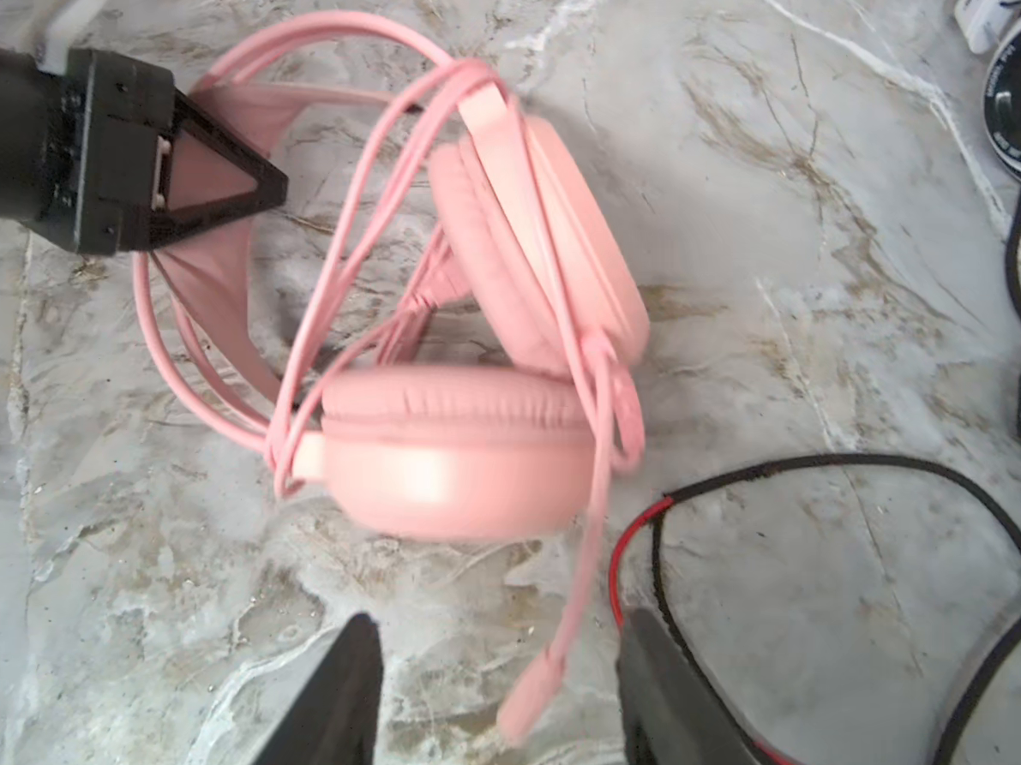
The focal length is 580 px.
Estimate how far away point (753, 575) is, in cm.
23.8
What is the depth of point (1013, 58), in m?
0.28
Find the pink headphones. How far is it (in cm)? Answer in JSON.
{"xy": [453, 454], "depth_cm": 17.0}
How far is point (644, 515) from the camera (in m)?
0.25
